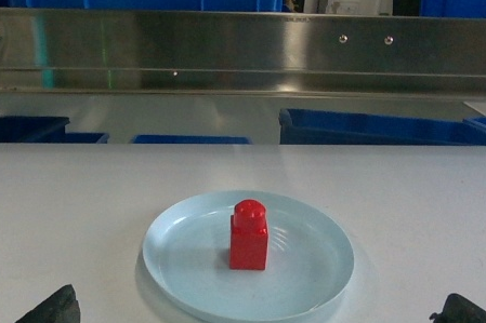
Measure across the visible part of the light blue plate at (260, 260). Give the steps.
Actual span ≈ 17.6 cm
Endpoints: (143, 260), (354, 260)
Apparent span = 354 - 143 = 211 px
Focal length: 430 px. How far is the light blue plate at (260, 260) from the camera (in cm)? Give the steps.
Depth = focal length · actual span / apparent span = 430 · 17.6 / 211 = 35.9 cm
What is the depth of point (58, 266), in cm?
37.5
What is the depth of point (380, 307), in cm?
33.8
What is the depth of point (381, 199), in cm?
48.8
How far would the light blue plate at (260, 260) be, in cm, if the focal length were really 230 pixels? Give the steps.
Depth = focal length · actual span / apparent span = 230 · 17.6 / 211 = 19.2 cm
